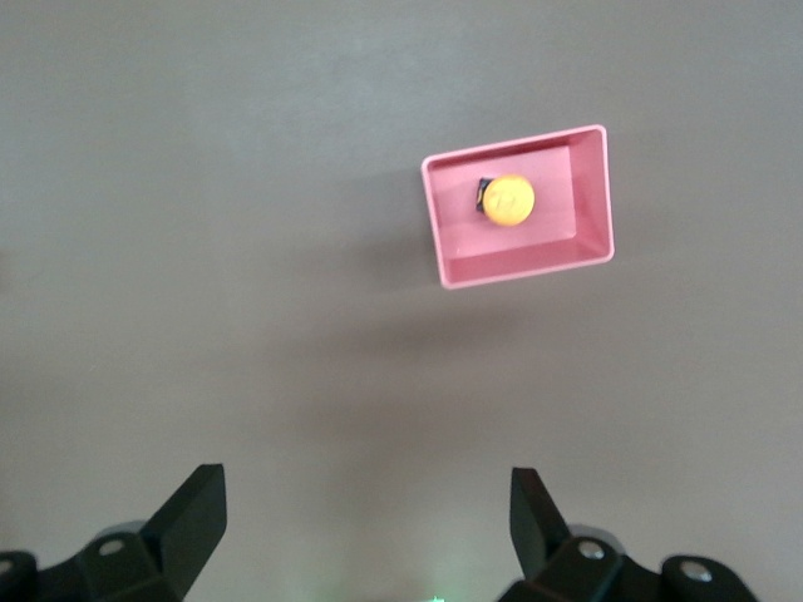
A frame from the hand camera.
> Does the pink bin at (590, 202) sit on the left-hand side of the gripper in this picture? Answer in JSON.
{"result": false}
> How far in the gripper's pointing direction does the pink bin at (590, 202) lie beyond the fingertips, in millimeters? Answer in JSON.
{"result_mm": 274}
